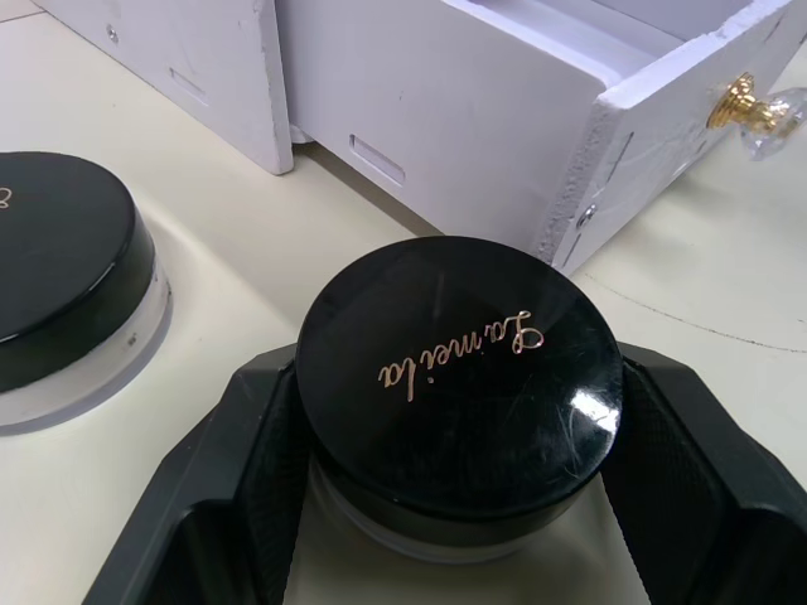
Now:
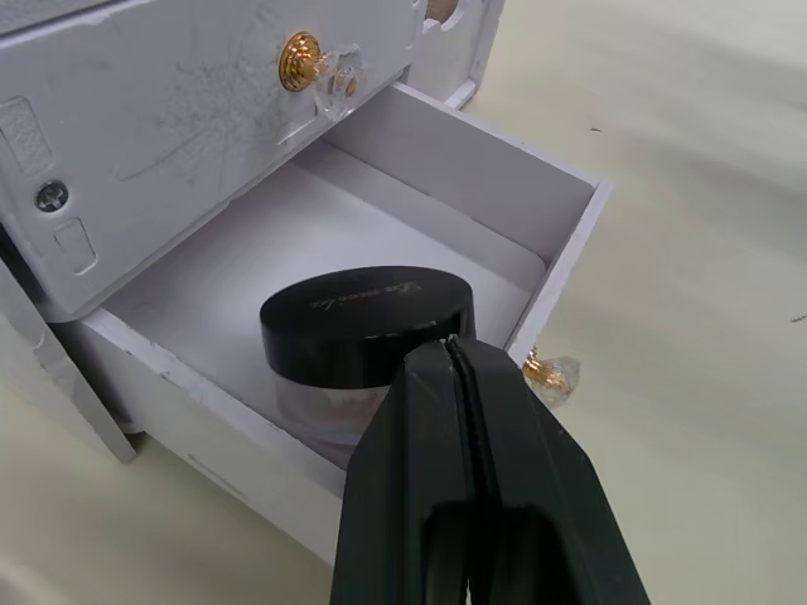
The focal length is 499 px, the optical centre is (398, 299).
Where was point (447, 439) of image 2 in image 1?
on the gripper
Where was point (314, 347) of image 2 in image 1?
moved
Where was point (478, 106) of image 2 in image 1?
out of view
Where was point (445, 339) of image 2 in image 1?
on the gripper
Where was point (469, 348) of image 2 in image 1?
on the gripper
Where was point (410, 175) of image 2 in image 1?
out of view
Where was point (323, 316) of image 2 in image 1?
on the gripper
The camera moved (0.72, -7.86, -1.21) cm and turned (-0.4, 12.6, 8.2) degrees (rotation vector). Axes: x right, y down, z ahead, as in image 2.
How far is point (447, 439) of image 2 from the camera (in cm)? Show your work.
In image 1: it moves with the camera, so can't triangulate
Depth by eye ≈ 6.4 cm
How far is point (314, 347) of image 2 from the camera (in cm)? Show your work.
In image 1: it moved, so can't triangulate
Depth by eye ≈ 9.8 cm
